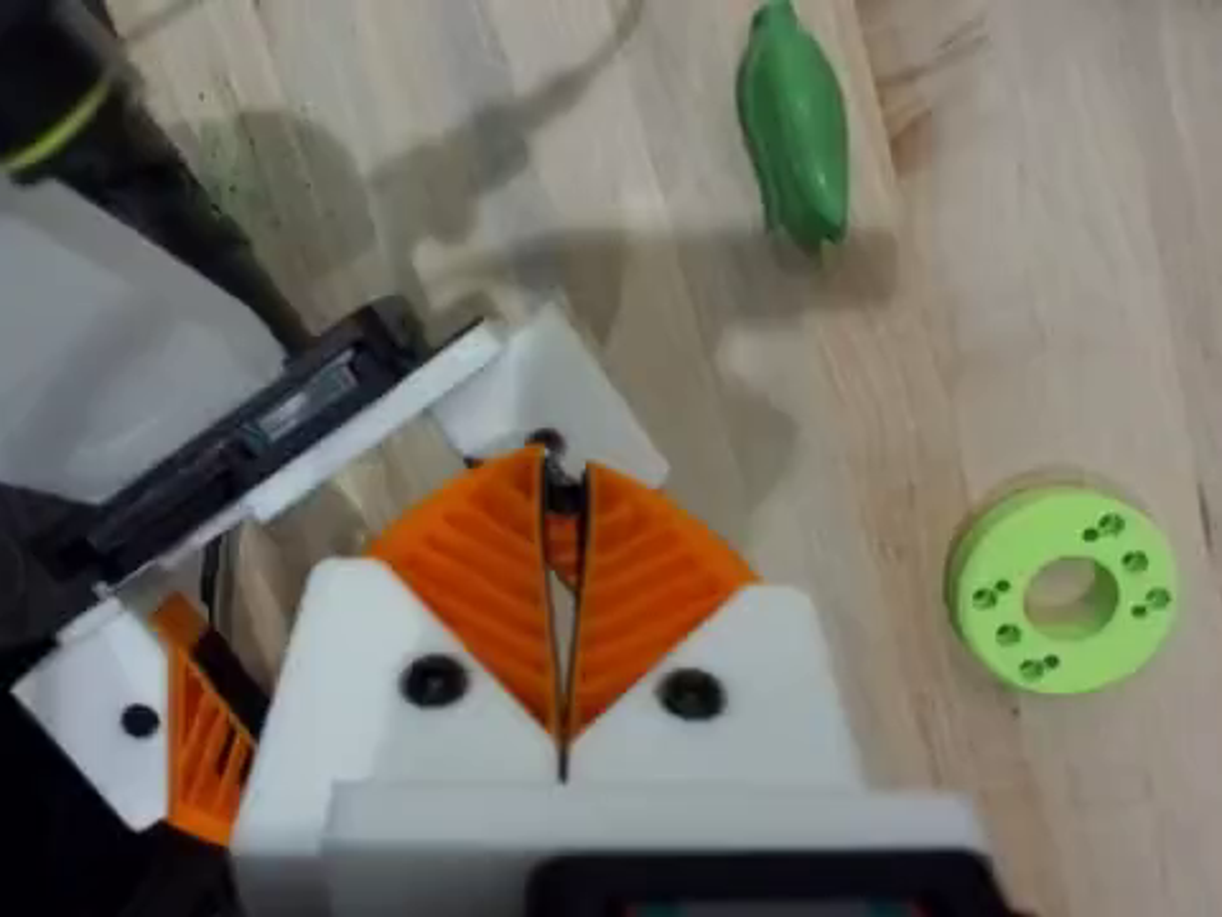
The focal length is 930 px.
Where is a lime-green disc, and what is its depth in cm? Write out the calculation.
Position in the image: (1060, 526)
Opposite edges: (987, 513), (1140, 666)
Apparent size = sqrt((1140 - 987)^2 + (666 - 513)^2) = 216 px
Real size: about 9.0 cm
Distance from the camera = focal length * real size / apparent size = 930 * 9.0 / 216 = 38.8 cm
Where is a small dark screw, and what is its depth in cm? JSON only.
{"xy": [436, 676], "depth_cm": 14.1}
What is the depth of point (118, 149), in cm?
21.6
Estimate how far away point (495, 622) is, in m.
0.158
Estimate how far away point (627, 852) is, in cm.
10.2
